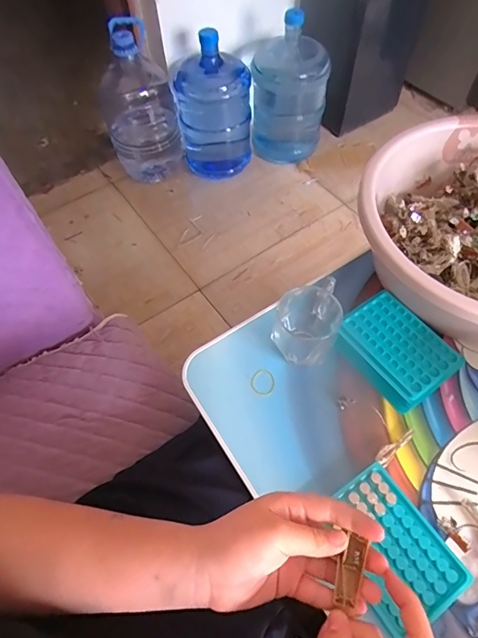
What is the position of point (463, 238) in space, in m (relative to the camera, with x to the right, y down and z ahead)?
(0.288, -0.104, 0.513)

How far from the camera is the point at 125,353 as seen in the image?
0.614 metres

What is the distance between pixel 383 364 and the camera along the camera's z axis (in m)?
0.465

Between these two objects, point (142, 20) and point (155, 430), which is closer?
point (155, 430)

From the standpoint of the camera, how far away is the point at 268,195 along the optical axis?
138.2 centimetres

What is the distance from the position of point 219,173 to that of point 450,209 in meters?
0.992

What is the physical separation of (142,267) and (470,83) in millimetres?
1367

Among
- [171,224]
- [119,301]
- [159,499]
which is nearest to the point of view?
[159,499]

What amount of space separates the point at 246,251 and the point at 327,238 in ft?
0.879

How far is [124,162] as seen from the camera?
1.490 m

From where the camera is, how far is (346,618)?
0.273 meters

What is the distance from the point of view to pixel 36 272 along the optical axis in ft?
1.806

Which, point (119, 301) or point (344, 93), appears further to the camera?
point (344, 93)

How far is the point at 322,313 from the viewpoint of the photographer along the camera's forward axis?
1.667 feet

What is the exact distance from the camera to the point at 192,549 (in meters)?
0.289

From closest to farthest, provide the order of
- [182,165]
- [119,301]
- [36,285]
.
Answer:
[36,285], [119,301], [182,165]

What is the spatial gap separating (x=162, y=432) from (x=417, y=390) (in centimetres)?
34.4

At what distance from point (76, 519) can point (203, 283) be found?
92.1 cm

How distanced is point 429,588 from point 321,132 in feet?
4.632

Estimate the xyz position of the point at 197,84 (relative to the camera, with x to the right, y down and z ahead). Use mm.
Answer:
(-125, -710, 1208)

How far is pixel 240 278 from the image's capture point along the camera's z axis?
3.968ft

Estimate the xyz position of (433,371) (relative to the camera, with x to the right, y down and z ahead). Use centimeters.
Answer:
(22.4, 6.0, 46.0)

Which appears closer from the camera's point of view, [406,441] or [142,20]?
[406,441]
